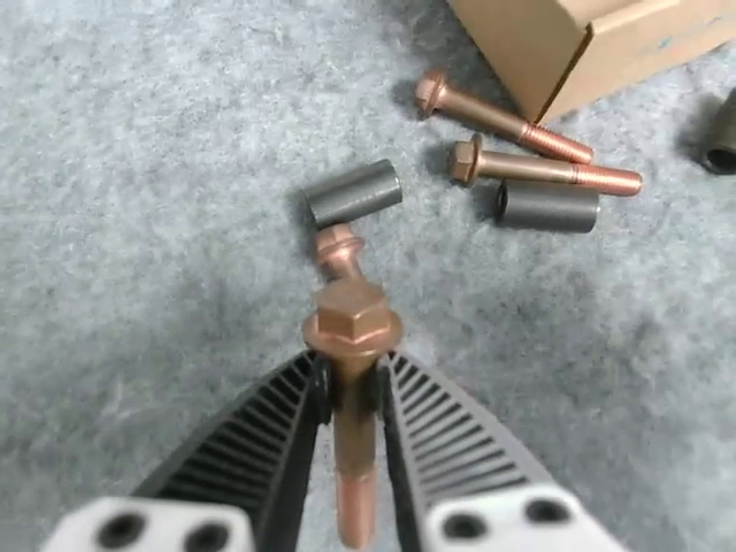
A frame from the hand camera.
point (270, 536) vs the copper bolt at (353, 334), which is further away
The copper bolt at (353, 334) is the more distant one.

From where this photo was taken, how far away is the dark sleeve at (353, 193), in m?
Close to 0.189 m.

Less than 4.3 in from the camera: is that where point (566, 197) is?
no

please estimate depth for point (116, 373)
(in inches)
Estimated at 7.3 in.

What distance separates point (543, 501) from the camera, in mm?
76 mm.

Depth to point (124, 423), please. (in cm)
About 18.1 cm from the camera.

